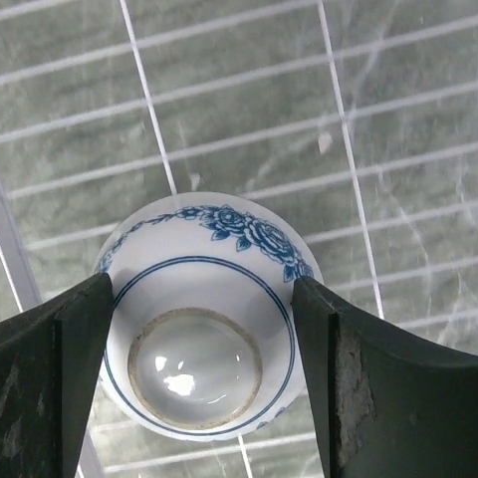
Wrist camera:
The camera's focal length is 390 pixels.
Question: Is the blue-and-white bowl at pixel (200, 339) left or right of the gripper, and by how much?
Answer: left by 0.003 m

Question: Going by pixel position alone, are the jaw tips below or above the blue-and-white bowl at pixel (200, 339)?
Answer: above

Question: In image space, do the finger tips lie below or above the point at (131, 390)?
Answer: above

